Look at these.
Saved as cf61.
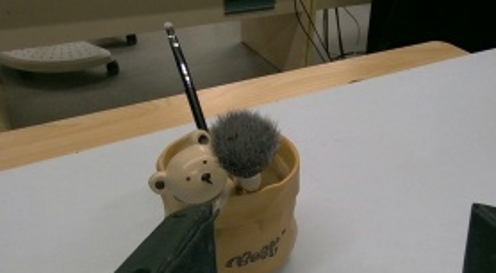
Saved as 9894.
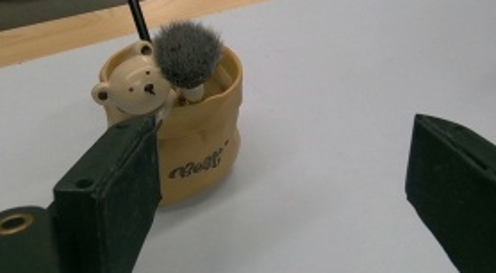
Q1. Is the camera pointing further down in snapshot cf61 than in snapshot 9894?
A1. No.

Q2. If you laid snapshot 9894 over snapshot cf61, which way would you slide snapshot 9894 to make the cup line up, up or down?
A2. Down.

